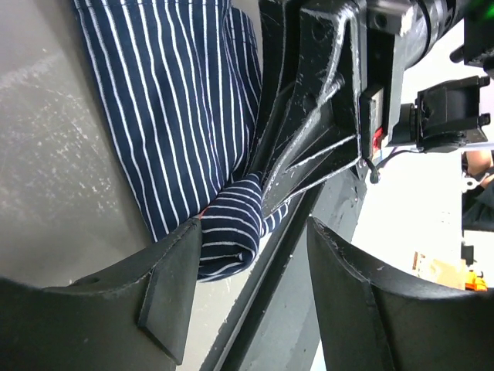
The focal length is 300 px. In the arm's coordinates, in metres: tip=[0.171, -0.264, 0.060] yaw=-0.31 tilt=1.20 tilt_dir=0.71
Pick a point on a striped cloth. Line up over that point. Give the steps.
Striped cloth: pixel (174, 62)
Spot straight below the gripper: (228, 223)
Gap right in the picture ≈ -0.027 m
Gap up in the picture ≈ 0.081 m
Picture right, in the arm's axes = (cos(yaw), sin(yaw)) = (cos(-0.31), sin(-0.31)) = (0.952, -0.305)
Picture up, in the arm's axes = (-sin(yaw), cos(yaw)) = (0.305, 0.952)
Move = gap right × picture right + gap up × picture up = -0.027 × (0.952, -0.305) + 0.081 × (0.305, 0.952) = (-0.001, 0.085) m
Goal = tip + move = (0.171, -0.264) + (-0.001, 0.085) = (0.170, -0.179) m
Length of the move = √((-0.001)² + 0.085²) = 0.085 m
Lined up already (within 0.02 m)? 0.085 ≥ 0.02, so no
